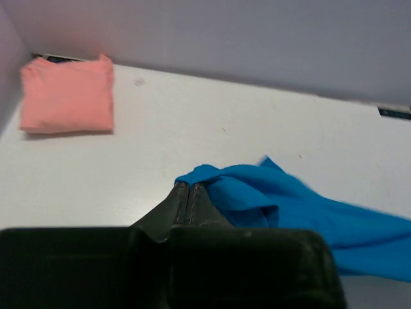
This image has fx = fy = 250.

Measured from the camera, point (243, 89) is seven hundred twenty-five millimetres away.
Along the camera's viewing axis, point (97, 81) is six hundred twelve millimetres out.
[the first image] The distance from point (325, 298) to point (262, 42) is six hundred eighty-six millimetres.
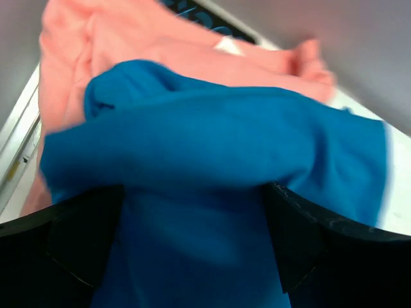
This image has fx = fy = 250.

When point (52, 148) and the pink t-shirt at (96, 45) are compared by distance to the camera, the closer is point (52, 148).
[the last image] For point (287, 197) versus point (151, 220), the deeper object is point (151, 220).
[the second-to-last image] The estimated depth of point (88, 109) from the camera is five hundred seventy-five millimetres.
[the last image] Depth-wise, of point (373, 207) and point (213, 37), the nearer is point (373, 207).
